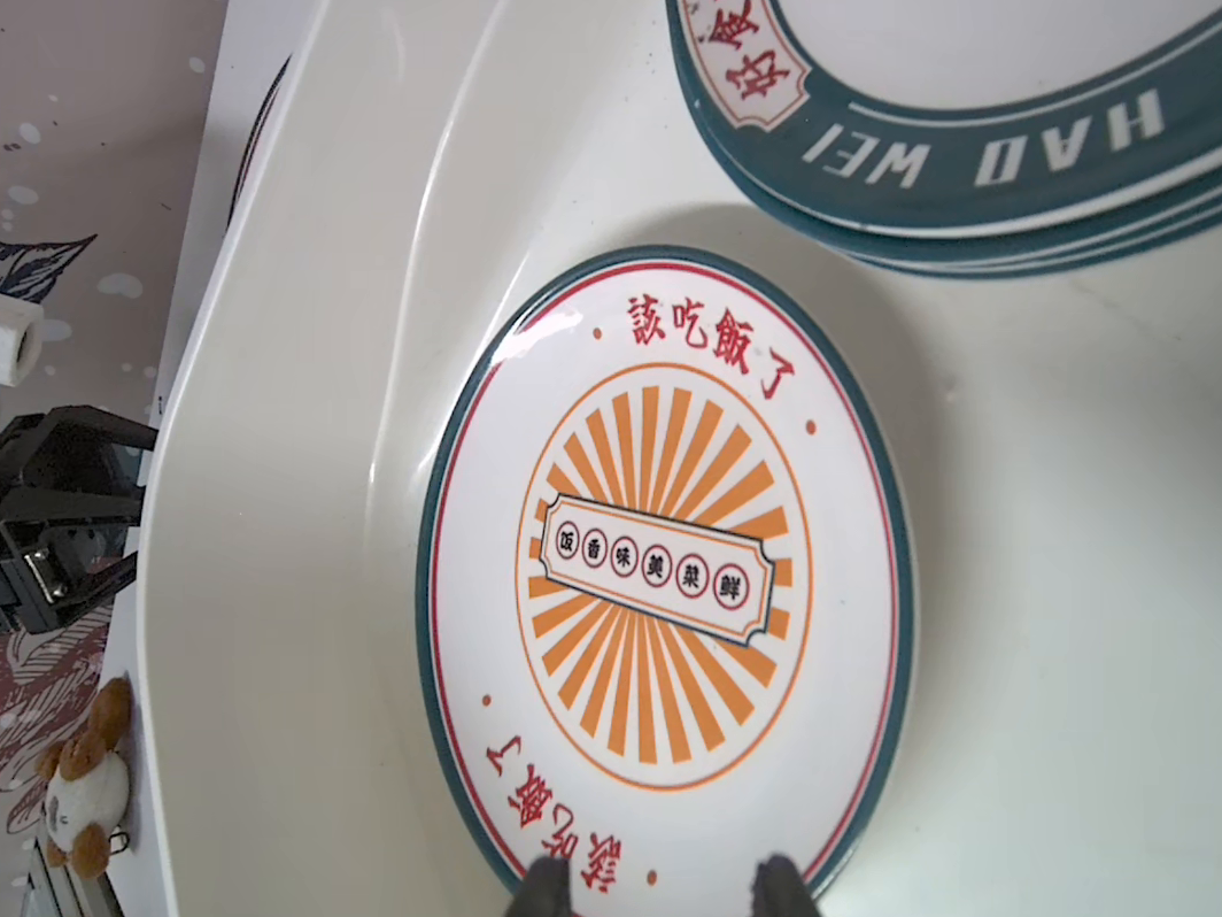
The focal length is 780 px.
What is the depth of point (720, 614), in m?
0.202
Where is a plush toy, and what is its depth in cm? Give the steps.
Pixel: (84, 800)
Endpoints: (42, 776), (127, 778)
Size in pixels = √((127 - 42)² + (778 - 776)²) = 85 px
Actual size ≈ 5.3 cm
Distance = focal length · actual size / size in pixels = 780 · 5.3 / 85 = 48.6 cm
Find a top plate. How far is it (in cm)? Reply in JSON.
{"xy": [1049, 10], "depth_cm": 14.8}
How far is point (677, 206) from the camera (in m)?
0.230
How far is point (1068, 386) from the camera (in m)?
0.157
